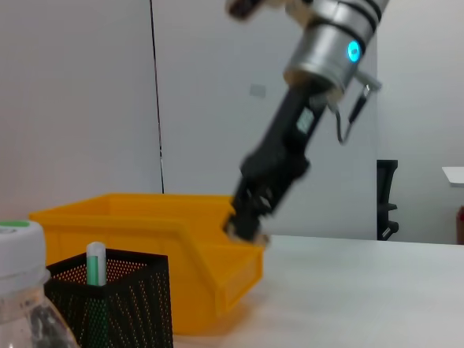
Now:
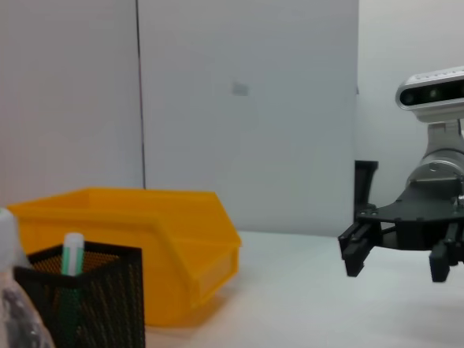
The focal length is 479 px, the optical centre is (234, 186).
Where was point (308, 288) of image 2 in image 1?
[336, 293]
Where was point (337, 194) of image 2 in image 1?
[361, 195]
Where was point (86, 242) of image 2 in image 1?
[109, 251]
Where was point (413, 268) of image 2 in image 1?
[444, 269]
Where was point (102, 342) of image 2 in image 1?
out of view
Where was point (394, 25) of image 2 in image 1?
[410, 22]
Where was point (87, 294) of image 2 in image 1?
[114, 304]
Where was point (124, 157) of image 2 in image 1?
[144, 163]
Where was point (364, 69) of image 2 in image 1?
[381, 67]
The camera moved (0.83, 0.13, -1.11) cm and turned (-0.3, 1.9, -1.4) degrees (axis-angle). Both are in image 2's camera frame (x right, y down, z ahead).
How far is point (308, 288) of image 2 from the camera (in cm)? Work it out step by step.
Match in image 1: (336, 293)
Lens distortion: small
With the camera's turn undone = (336, 293) rotated by (0.3, -1.9, 1.4) degrees = (317, 292)
Shift in x = 317 − 308 = 9 px, too small to triangulate
Estimated depth ≈ 58.6 cm
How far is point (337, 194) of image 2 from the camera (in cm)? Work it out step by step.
Match in image 1: (361, 195)
Lens distortion: small
With the camera's turn undone = (361, 195) rotated by (0.3, -1.9, 1.4) degrees = (344, 195)
Shift in x = 344 − 337 = 7 px, too small to triangulate
Estimated depth ≈ 84.6 cm
